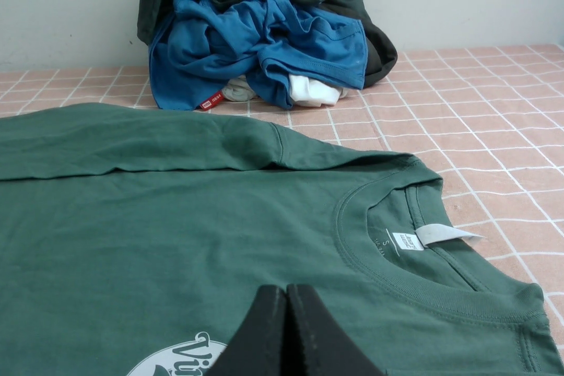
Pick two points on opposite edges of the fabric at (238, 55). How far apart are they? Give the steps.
Physical size ≈ 26.3 cm
Edges: (149, 55), (366, 55)
Size in the image = 366 − 149 = 217 px
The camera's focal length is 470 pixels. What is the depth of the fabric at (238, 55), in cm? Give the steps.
Distance from the camera = focal length × physical size / size in the image = 470 × 26.3 / 217 = 57.0 cm
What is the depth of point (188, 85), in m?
0.57
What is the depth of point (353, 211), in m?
0.39
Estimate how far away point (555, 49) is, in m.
0.71
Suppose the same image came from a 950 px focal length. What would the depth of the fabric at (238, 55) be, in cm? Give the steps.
Distance from the camera = focal length × physical size / size in the image = 950 × 26.3 / 217 = 115.1 cm
